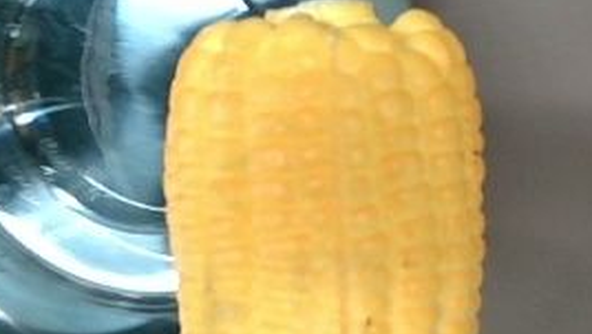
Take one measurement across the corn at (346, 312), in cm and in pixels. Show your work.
Real size ≈ 4.4 cm
Endpoints: (180, 312), (476, 312)
Apparent size = 476 − 180 = 296 px
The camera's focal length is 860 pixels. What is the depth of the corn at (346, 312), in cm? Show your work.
Depth = focal length × real size / apparent size = 860 × 4.4 / 296 = 12.8 cm
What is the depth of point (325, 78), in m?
0.122
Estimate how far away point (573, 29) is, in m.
0.397
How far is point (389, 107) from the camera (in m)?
0.123
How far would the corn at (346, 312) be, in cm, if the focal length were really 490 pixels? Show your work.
Depth = focal length × real size / apparent size = 490 × 4.4 / 296 = 7.3 cm
